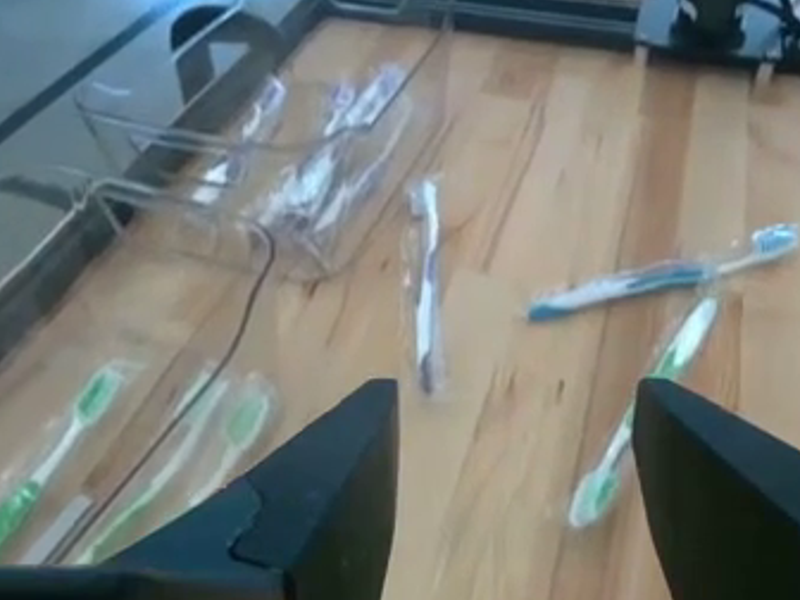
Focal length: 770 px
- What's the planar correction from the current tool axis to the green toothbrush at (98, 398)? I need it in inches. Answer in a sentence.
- In gripper coordinates, pointing the fingers straight at the green toothbrush at (98, 398) calls for a shift of 8.0 inches left and 5.7 inches down.
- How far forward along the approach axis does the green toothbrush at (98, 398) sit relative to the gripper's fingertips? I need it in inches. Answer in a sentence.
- The along-axis distance from the fingertips to the green toothbrush at (98, 398) works out to 10.3 inches.
